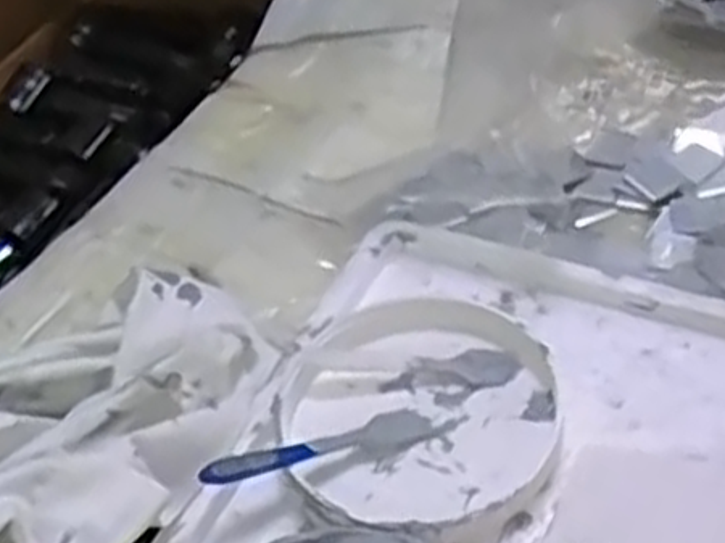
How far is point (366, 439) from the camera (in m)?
0.387
